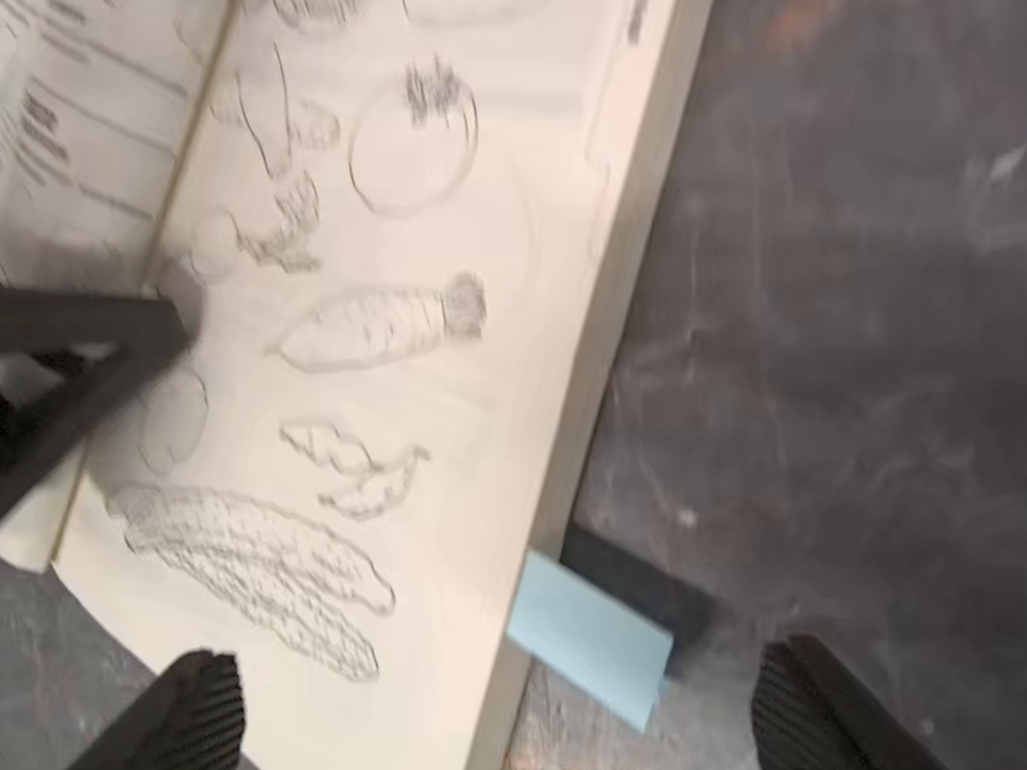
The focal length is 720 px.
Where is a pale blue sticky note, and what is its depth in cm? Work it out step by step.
Pixel: (601, 646)
Edge pixels: (516, 595), (661, 686)
Span in pixels = √((661 − 516)² + (686 − 595)²) = 171 px
True span ≈ 3.6 cm
Distance = focal length × true span / span in pixels = 720 × 3.6 / 171 = 15.2 cm
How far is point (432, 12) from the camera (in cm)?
22.0
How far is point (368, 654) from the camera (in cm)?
18.6
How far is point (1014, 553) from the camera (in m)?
0.13
